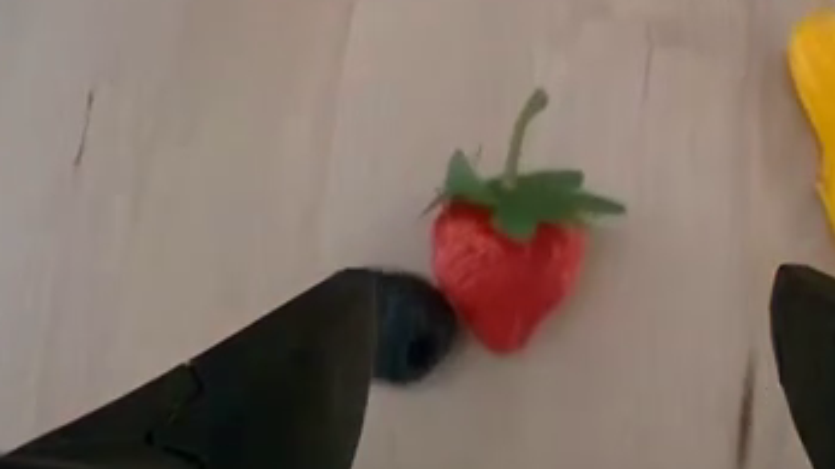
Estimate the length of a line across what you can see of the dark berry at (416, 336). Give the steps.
Real size ≈ 2.1 cm
Endpoints: (416, 277), (416, 381)
Size in the image = 381 - 277 = 104 px
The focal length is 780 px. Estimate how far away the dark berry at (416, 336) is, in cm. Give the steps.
Distance from the camera = focal length * real size / size in the image = 780 * 2.1 / 104 = 15.8 cm
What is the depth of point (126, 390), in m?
0.179
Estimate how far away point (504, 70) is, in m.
0.192
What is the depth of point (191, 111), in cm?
19.7
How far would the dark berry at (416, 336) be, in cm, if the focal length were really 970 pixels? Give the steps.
Distance from the camera = focal length * real size / size in the image = 970 * 2.1 / 104 = 19.6 cm
